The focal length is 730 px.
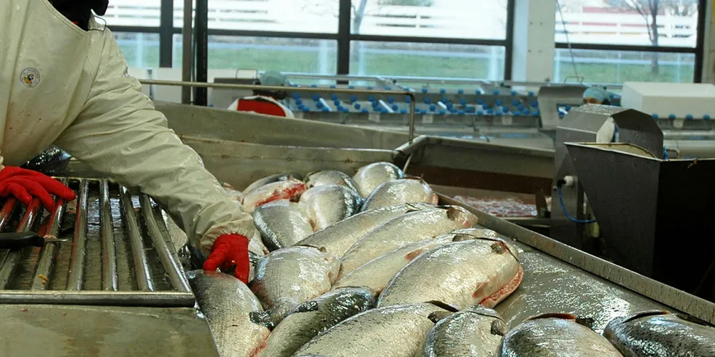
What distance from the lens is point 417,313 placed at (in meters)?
1.50

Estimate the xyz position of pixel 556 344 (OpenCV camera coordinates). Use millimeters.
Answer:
(351, 293, 1286)

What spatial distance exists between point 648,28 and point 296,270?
10089 mm

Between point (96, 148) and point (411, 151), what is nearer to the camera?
point (96, 148)

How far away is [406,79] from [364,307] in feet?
20.9

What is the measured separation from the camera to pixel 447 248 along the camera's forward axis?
6.16 ft

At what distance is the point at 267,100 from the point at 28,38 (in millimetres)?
3763

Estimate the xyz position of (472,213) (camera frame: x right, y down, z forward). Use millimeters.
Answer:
(426, 129, 2703)

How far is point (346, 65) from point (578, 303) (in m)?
8.26

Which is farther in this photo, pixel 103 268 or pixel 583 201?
pixel 583 201

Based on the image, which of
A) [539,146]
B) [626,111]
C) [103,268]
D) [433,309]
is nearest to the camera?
[103,268]

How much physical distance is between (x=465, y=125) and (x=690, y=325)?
19.8 ft

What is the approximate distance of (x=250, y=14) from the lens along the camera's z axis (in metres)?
9.62

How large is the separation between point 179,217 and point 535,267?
3.35 feet

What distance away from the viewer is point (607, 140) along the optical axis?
420 cm

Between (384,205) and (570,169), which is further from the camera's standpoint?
(570,169)

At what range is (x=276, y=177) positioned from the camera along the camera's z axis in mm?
3186

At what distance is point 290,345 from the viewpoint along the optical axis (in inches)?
56.4

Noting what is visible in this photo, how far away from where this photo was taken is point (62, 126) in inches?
78.4

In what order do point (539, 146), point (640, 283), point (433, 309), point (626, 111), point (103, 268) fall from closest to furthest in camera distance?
point (103, 268) < point (433, 309) < point (640, 283) < point (626, 111) < point (539, 146)

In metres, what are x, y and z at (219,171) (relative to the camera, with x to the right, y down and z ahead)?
(-0.65, -0.03, 3.44)

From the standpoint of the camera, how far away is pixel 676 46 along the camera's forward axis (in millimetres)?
10719

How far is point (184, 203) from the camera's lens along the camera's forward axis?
195 cm
